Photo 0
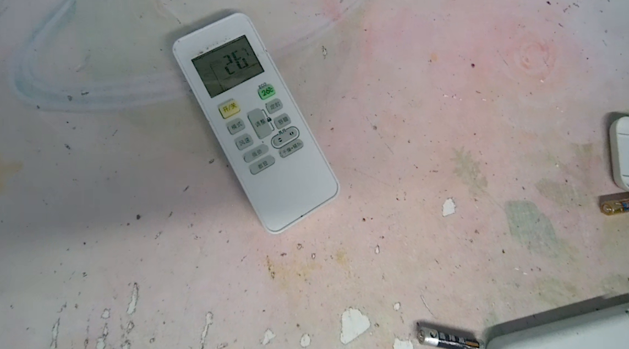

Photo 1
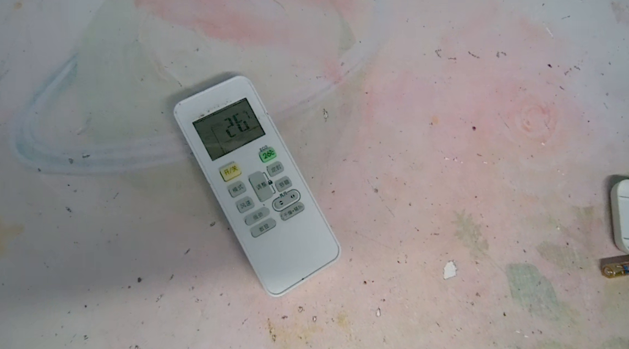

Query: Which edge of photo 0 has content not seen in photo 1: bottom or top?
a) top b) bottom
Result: b
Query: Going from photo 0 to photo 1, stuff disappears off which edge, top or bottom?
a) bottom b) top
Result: a
